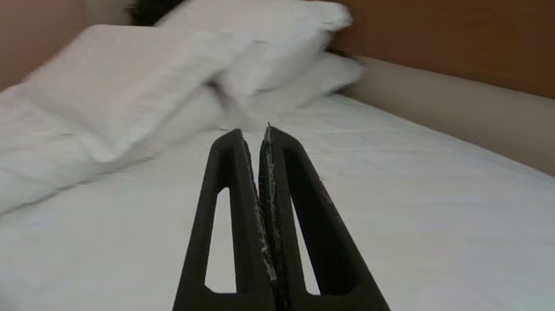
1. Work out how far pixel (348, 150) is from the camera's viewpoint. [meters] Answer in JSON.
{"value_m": 1.224}
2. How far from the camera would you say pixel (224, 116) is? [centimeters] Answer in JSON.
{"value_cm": 139.6}
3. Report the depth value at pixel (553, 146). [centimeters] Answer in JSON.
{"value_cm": 111.3}
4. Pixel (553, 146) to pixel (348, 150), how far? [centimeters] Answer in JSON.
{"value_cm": 42.3}
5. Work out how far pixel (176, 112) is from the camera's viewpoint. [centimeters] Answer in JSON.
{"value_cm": 129.3}
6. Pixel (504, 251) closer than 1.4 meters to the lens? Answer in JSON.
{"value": true}
